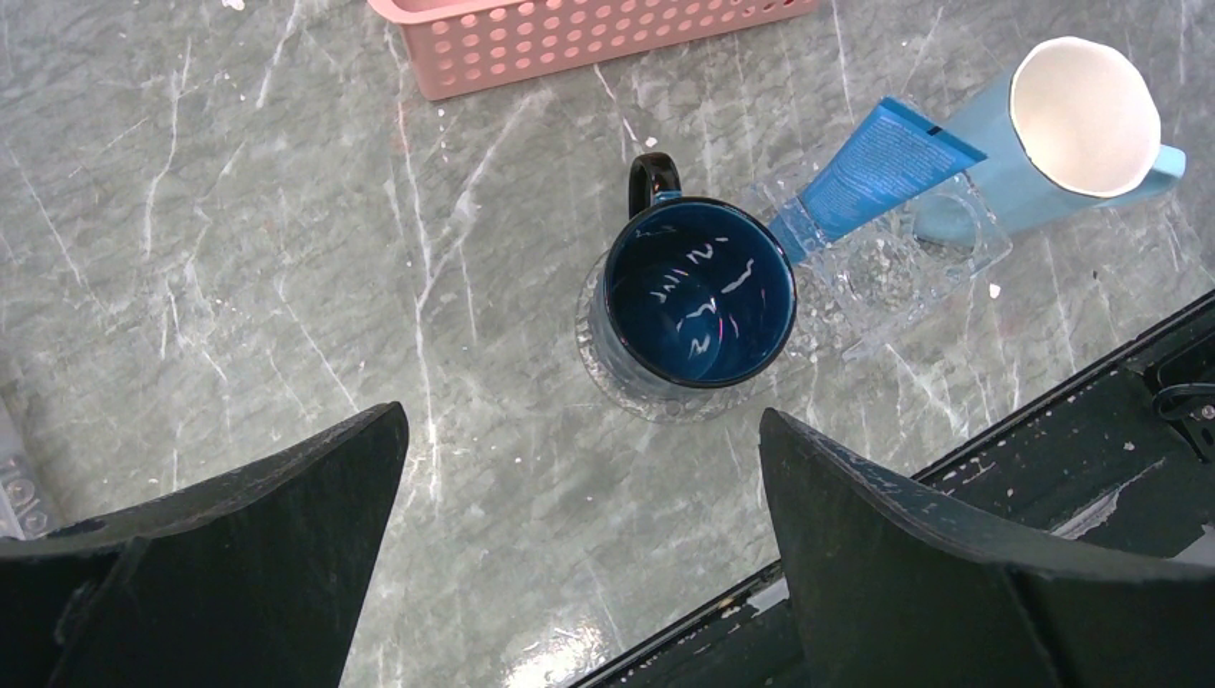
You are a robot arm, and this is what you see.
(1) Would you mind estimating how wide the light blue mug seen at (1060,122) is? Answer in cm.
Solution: 9.0
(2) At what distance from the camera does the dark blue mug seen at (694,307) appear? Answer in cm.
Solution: 35.3
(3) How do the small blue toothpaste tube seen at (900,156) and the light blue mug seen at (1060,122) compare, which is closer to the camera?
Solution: small blue toothpaste tube
